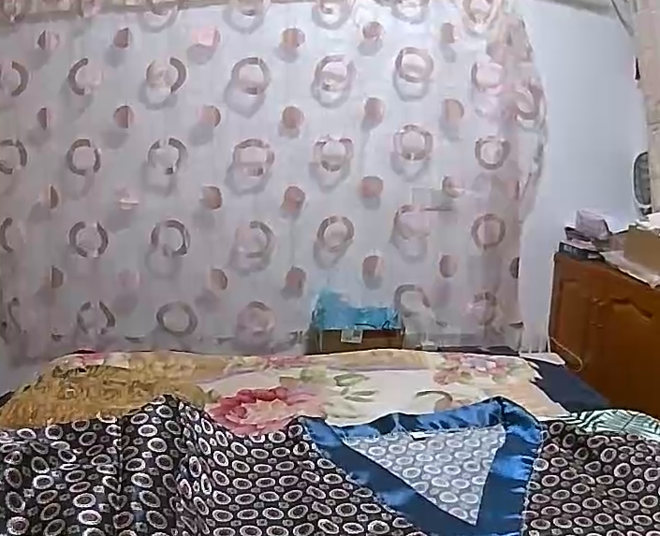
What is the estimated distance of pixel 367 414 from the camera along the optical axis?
48.97 inches

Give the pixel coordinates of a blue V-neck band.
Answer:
(449, 479)

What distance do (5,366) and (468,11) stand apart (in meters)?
2.37

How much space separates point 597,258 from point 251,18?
1.61 m

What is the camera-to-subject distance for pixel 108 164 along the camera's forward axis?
206.7 centimetres

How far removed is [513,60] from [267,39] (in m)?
0.98

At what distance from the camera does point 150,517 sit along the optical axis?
1.057ft

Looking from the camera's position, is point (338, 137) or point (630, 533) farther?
point (338, 137)

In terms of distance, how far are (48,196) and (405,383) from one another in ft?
5.01

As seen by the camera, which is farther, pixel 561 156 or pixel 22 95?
pixel 561 156

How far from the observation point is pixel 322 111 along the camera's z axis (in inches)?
85.08

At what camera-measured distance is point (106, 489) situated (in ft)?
1.08

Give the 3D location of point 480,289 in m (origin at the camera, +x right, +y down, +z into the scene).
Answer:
(0.608, 0.074, 2.302)

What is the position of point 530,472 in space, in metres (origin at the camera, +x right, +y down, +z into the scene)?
(0.180, 0.175, 0.469)

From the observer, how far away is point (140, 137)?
6.794 ft

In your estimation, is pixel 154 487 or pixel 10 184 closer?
pixel 154 487

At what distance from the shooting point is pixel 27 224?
6.709 ft

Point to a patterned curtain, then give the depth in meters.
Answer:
(253, 161), 2.152 meters

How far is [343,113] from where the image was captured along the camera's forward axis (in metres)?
2.17
